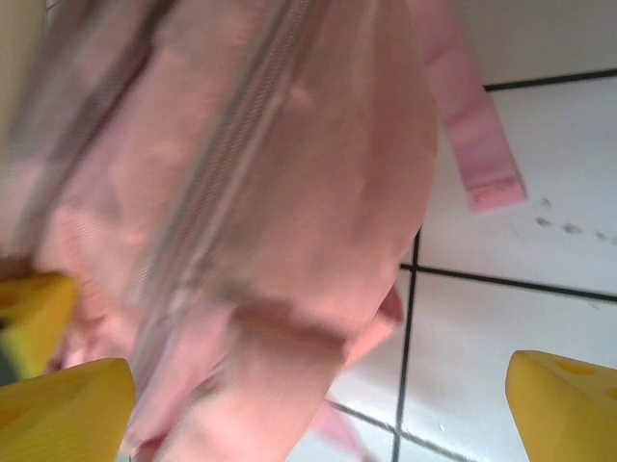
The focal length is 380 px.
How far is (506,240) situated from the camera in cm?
19.3

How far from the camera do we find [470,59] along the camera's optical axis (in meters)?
0.20

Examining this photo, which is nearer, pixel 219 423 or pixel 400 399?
pixel 219 423

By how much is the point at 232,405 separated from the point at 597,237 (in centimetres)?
17.1

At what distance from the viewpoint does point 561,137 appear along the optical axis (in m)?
0.18

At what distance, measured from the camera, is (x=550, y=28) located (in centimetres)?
18.2

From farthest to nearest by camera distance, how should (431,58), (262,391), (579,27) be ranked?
(431,58)
(579,27)
(262,391)

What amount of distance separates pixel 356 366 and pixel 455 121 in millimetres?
160

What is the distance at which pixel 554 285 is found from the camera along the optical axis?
0.592 feet

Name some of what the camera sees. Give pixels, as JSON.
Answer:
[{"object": "student bag", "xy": [280, 173]}]

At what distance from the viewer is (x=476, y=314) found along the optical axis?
202 millimetres

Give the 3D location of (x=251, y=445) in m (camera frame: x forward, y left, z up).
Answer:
(0.119, 0.018, -0.066)

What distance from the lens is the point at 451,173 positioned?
0.21 meters

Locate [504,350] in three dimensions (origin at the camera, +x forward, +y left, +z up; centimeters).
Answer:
(19.3, -10.1, -5.9)

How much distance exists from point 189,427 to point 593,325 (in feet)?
0.58

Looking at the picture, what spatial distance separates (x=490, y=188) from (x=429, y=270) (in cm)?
5.6

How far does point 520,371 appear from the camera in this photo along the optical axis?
8.7 centimetres

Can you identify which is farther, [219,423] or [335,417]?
[335,417]
